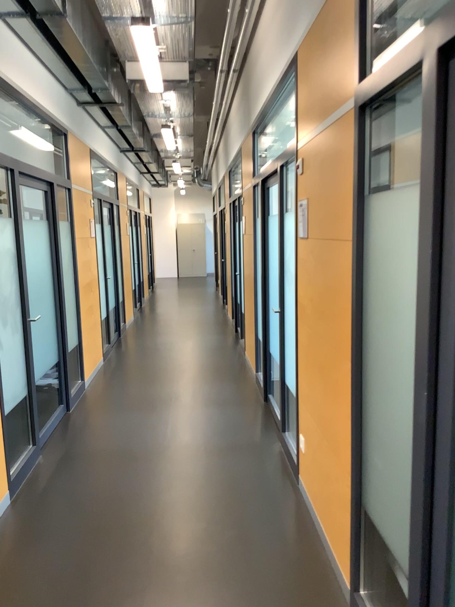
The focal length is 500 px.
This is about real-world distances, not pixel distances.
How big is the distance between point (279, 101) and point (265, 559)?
3.07 metres

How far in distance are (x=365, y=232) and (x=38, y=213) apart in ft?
9.34

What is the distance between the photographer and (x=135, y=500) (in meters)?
3.05

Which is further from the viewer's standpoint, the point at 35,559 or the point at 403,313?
the point at 35,559

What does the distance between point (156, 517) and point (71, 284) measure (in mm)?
2476

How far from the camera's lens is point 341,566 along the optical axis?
2.27 metres

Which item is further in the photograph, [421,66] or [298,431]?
[298,431]

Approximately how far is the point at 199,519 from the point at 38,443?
150 cm

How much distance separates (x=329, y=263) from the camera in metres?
2.33

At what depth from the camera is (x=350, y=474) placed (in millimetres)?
2113

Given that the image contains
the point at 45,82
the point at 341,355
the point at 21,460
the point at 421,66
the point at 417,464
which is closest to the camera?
the point at 421,66

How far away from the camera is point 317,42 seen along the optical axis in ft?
7.77

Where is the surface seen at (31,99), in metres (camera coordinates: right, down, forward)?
(-1.47, -1.48, 3.77)

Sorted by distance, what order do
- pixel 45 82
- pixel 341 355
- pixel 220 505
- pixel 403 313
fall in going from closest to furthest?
pixel 403 313, pixel 341 355, pixel 220 505, pixel 45 82

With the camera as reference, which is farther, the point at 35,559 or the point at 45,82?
the point at 45,82

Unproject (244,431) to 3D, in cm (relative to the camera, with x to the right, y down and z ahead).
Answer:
(14, 109, 408)

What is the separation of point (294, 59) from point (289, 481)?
8.74 feet

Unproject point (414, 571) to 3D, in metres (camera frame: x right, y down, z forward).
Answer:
(0.54, 0.79, 1.45)

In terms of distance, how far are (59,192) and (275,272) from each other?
2.02m

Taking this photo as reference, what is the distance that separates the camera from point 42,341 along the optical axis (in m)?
4.07

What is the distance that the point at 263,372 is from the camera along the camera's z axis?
489 cm

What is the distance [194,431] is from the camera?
160 inches

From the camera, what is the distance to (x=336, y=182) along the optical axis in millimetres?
2152
